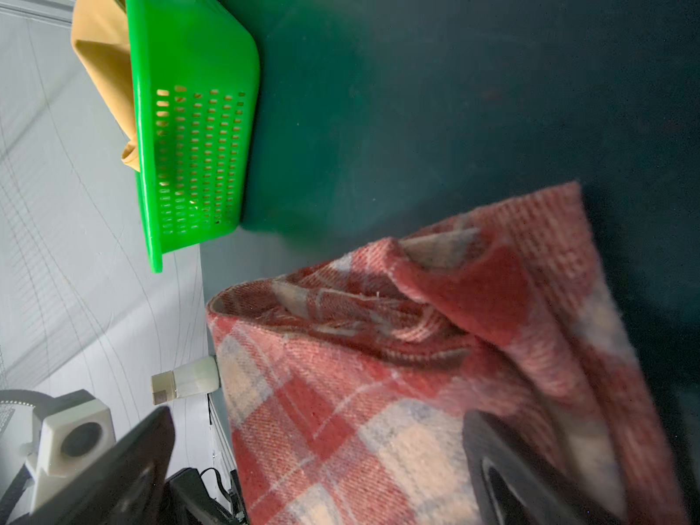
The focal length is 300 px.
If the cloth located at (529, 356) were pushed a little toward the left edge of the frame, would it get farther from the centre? no
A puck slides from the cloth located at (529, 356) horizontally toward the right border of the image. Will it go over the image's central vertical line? no
